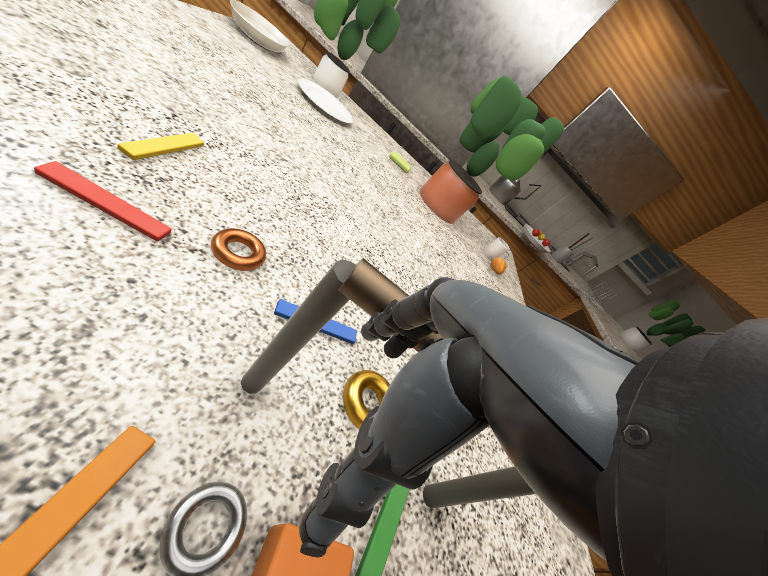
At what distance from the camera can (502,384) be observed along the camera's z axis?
0.07 meters

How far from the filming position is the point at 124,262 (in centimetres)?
37.7

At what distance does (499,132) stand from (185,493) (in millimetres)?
1380

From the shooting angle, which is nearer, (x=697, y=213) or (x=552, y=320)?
(x=552, y=320)

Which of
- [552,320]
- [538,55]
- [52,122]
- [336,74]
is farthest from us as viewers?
[538,55]

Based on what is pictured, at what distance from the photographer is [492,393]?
6.9cm

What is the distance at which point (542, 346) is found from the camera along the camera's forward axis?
67 millimetres

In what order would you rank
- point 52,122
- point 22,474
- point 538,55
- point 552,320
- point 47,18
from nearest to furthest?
point 552,320 → point 22,474 → point 52,122 → point 47,18 → point 538,55

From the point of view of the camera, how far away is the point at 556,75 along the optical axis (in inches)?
79.31

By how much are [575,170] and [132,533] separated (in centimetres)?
296.0

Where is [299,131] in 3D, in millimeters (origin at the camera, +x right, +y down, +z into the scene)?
(-279, -517, 916)

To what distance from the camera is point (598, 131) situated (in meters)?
2.10

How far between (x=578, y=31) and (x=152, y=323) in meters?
2.55

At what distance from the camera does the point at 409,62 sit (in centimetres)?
196.2

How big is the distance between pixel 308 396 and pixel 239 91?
908 mm

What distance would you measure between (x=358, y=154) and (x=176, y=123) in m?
0.66

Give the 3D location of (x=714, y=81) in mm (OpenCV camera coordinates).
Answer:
(2195, -1372, 1841)

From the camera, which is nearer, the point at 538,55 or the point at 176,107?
the point at 176,107

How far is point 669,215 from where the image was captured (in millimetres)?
2319

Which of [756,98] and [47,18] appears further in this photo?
[756,98]

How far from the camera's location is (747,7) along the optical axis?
1.93 metres

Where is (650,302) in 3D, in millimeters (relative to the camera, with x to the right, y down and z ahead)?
(3100, 169, 3223)

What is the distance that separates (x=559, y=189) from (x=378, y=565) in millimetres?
3129
